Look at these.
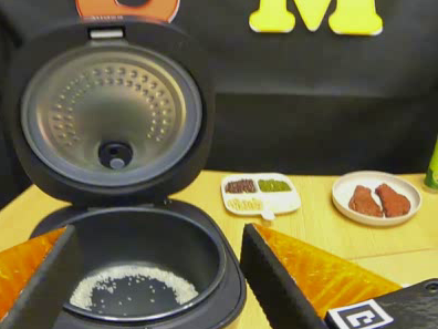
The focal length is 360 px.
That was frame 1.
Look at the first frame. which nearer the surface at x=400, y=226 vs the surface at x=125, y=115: the surface at x=125, y=115
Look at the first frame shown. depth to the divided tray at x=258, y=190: 0.692m
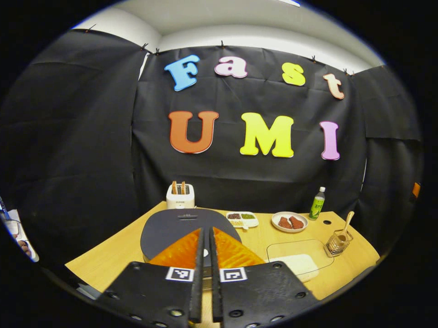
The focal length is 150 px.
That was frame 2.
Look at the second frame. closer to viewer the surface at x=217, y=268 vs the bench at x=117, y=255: the surface at x=217, y=268
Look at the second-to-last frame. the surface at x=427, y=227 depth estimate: 0.560m
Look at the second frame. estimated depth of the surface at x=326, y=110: 0.724m
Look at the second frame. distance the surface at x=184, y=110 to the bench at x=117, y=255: 0.908m
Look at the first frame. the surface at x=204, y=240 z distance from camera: 0.382m
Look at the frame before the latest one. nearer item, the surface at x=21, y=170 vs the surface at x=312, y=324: the surface at x=312, y=324
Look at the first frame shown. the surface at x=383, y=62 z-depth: 0.771m
